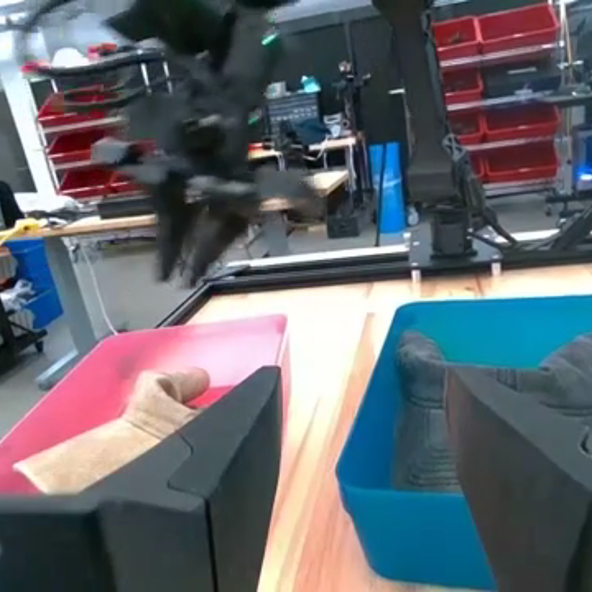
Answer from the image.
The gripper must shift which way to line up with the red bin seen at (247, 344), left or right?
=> Left
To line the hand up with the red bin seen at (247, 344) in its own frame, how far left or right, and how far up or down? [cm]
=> Left: 8.0 cm / down: 15.9 cm
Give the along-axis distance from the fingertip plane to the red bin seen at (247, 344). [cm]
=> 37.2 cm
